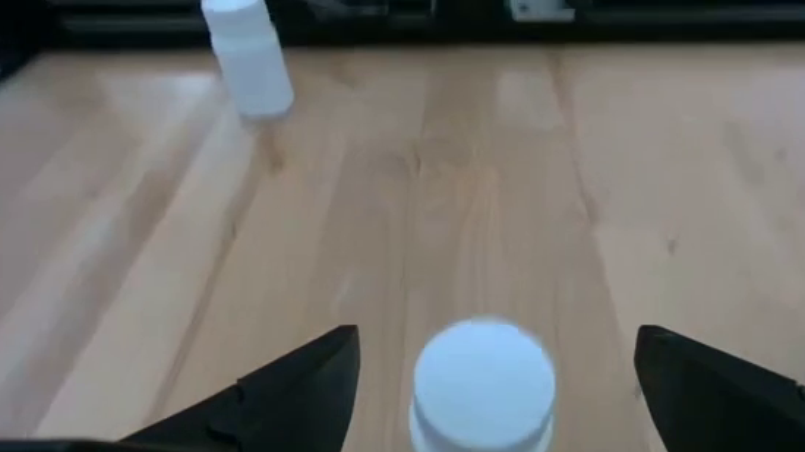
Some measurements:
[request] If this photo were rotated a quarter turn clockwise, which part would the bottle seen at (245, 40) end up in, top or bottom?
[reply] Top
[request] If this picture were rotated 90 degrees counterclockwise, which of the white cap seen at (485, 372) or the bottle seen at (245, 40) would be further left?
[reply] The bottle
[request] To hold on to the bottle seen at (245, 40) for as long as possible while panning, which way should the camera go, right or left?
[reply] Left
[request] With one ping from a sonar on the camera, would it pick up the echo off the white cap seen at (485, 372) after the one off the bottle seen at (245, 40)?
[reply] No
